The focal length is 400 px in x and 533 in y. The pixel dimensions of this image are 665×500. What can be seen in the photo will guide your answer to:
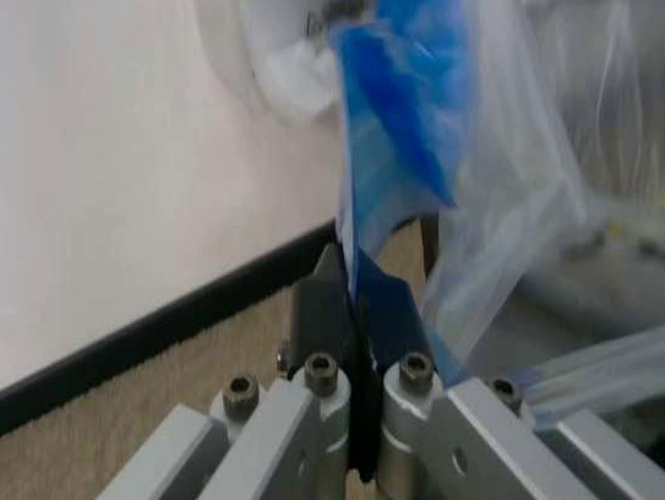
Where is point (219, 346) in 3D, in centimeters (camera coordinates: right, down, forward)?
(-14.5, 9.3, 50.1)

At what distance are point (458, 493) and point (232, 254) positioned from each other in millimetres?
447

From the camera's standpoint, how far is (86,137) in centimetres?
38.4

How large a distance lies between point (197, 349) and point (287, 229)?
0.541ft

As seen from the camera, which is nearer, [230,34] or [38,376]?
[230,34]

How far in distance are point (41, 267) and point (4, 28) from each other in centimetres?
18.5

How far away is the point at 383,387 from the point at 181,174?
39.8cm

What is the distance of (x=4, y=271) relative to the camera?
0.40 metres

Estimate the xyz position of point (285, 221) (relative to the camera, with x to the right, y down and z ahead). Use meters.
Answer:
(-0.059, -0.027, 0.500)

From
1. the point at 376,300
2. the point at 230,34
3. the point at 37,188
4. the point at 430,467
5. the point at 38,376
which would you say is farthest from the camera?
the point at 38,376

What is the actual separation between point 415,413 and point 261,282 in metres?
0.45

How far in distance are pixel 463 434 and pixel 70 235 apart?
18.23 inches

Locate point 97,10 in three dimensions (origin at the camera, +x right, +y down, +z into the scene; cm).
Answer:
(-21.2, -16.2, 34.8)

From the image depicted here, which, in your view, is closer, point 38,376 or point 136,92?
point 136,92

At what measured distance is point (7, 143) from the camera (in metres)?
0.36

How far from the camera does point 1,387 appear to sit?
454mm

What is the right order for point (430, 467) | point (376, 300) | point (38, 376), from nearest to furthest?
point (430, 467) < point (376, 300) < point (38, 376)

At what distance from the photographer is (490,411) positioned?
7.3cm

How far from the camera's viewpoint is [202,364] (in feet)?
1.60

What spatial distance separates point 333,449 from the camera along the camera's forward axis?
0.09 meters

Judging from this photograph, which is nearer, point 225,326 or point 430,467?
point 430,467

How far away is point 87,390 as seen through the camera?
1.609 feet

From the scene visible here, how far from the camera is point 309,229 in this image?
51.6 centimetres
